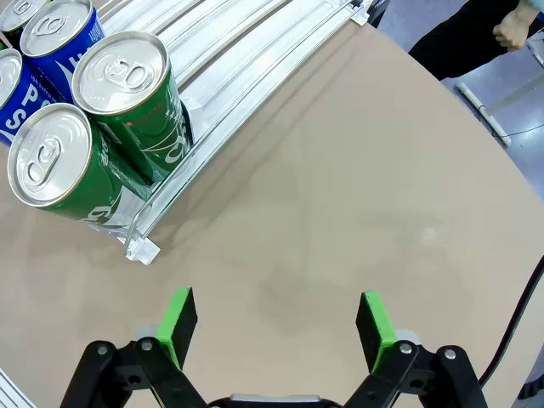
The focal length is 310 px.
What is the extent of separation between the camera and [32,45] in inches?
4.70

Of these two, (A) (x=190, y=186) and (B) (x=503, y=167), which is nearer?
(A) (x=190, y=186)

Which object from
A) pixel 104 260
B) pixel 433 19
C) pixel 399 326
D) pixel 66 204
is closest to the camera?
pixel 66 204

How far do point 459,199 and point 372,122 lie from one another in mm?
135

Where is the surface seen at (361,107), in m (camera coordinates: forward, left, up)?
(0.301, -0.096, 0.109)

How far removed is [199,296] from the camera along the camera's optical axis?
0.251 meters

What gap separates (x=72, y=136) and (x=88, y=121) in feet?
0.033

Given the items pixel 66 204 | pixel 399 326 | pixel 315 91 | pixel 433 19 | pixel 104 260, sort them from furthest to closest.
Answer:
pixel 433 19 > pixel 315 91 > pixel 399 326 > pixel 104 260 > pixel 66 204

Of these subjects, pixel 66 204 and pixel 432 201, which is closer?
pixel 66 204

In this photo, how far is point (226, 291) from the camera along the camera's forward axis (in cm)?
25.5

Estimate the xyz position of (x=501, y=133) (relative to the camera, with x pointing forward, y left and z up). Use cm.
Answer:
(139.8, -136.8, 45.5)

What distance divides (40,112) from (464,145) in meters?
0.407

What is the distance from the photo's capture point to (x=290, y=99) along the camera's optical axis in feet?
0.949

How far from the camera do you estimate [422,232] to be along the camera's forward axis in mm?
290

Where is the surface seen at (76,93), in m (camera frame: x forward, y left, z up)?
(0.121, 0.095, 0.057)

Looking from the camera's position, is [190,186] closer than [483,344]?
Yes

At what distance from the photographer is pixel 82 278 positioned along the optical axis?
237 millimetres

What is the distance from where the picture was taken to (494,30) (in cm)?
55.0

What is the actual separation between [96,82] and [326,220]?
217 millimetres

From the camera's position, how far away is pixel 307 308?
0.262 meters

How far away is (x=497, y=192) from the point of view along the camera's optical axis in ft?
1.039

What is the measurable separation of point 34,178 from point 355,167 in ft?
0.864

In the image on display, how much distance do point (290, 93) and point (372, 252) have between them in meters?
0.174
